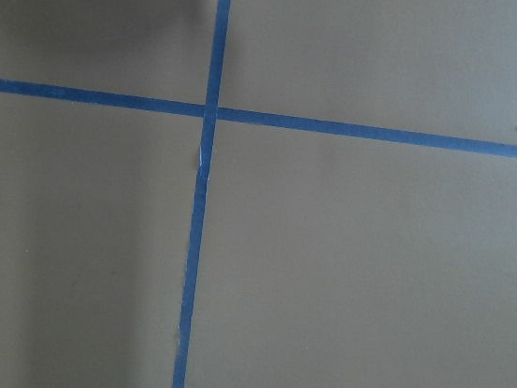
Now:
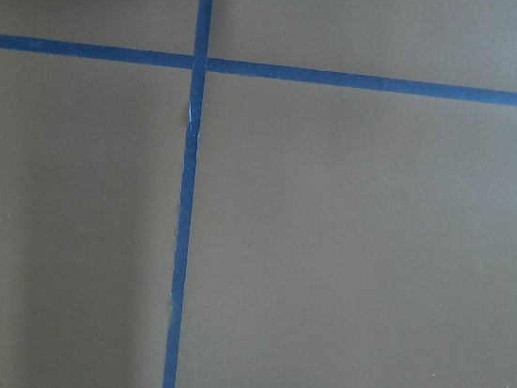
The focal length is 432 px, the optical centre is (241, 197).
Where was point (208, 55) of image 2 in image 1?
[219, 105]
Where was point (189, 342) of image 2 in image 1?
[195, 373]
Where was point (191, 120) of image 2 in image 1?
[201, 164]
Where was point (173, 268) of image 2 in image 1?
[181, 303]
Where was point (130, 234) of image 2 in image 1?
[141, 269]
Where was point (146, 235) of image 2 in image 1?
[156, 270]
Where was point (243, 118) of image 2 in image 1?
[250, 163]
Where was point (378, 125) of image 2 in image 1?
[374, 171]
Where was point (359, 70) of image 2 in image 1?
[357, 121]
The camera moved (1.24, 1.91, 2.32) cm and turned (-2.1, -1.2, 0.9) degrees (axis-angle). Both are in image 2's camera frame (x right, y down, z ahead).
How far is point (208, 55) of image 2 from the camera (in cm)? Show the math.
In image 1: (219, 105)
Lens distortion: small
With the camera's turn undone = (219, 105) rotated by (2.1, 1.2, -0.9) degrees = (226, 89)
Shift in y = 89 − 55 = 34 px
Pixels from centre = 89 − 197 = -108 px
Depth = (focal length × move down − pixels from centre × move ahead) ÷ shift = (432 × 1.91 − (-108) × 2.32) ÷ 34 = (825.12 − (-250.56)) ÷ 34 = 1075.68 ÷ 34 = 31.6 cm
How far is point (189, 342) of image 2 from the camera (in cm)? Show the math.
In image 1: (195, 373)
Lens distortion: small
With the camera's turn undone = (195, 373) rotated by (2.1, 1.2, -0.9) degrees = (207, 355)
Shift in x = 207 − 189 = 18 px
Pixels from centre = 207 − 241 = -34 px
Depth = (focal length × move right − pixels from centre × move ahead) ÷ shift = (432 × 1.24 − (-34) × 2.32) ÷ 18 = (535.68 − (-78.88)) ÷ 18 = 614.56 ÷ 18 = 34.1 cm
